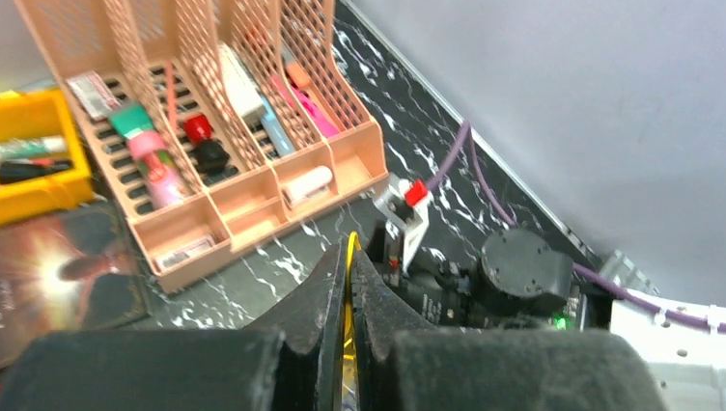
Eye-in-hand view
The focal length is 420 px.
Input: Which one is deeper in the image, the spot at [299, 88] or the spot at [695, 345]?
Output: the spot at [299, 88]
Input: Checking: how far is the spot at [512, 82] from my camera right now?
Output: approx. 67.6cm
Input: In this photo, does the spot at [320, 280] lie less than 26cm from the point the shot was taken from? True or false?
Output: true
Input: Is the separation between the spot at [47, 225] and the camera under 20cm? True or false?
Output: false
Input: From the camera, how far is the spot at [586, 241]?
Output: approx. 73.3cm
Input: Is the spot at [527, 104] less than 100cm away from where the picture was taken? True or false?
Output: true
